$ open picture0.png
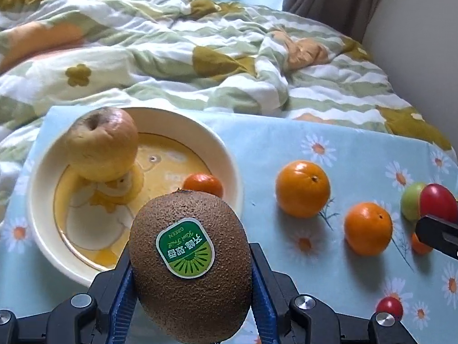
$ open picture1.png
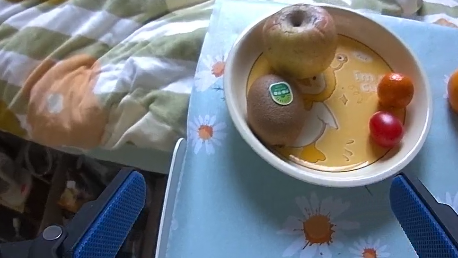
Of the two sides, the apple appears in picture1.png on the right.
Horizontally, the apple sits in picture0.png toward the left.
